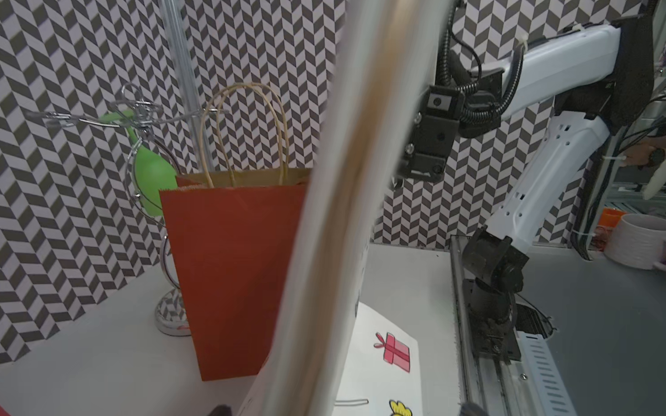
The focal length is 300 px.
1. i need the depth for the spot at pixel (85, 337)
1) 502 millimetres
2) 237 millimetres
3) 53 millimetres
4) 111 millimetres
1
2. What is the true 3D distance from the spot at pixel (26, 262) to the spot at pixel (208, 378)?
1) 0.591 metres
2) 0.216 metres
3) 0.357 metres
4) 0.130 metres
3
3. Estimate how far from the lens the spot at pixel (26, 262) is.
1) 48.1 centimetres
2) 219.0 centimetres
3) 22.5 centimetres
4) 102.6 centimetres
1
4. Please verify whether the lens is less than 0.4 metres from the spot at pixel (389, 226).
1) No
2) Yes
1
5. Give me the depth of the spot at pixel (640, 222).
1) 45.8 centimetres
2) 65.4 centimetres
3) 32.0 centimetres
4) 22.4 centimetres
2
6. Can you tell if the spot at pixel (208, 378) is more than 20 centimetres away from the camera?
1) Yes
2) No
1
